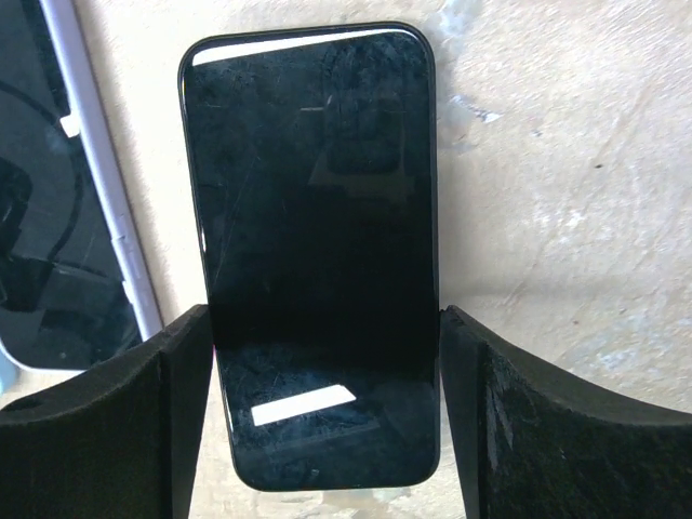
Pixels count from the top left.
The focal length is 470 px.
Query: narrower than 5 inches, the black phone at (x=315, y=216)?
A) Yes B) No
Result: A)
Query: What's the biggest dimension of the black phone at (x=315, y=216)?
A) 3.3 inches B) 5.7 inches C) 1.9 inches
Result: B)
